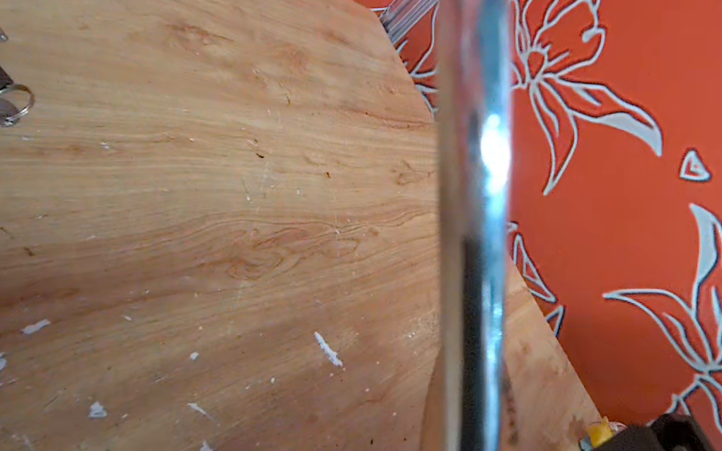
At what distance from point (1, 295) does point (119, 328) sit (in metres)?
0.046

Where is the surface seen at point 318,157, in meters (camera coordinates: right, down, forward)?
(-0.032, -0.057, 0.458)

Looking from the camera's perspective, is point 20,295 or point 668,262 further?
point 668,262

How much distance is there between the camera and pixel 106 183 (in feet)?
1.010

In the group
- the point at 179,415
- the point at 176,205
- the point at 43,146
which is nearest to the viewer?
the point at 179,415

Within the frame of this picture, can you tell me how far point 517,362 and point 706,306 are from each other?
28.4 cm

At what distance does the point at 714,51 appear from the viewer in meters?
0.538

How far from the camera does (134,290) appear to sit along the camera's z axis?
0.286 metres

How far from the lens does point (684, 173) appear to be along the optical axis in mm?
569

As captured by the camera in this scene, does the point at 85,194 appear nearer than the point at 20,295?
No

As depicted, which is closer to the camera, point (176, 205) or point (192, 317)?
point (192, 317)

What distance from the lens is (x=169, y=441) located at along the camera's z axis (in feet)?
0.845

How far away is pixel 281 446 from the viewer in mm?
291

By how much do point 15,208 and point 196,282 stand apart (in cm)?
8.6

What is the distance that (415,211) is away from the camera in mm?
531

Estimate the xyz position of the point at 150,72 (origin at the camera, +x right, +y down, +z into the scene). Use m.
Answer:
(-0.138, -0.098, 0.374)

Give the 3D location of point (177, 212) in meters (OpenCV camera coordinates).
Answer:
(-0.106, -0.008, 0.328)

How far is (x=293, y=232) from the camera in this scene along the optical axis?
0.387 meters

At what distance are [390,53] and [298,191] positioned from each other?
37.4 centimetres

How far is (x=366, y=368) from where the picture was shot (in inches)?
14.32

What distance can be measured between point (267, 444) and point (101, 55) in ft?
0.822

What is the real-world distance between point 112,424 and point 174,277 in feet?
0.262

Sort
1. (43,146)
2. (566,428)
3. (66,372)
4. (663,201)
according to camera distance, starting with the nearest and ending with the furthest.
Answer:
(66,372) < (43,146) < (566,428) < (663,201)
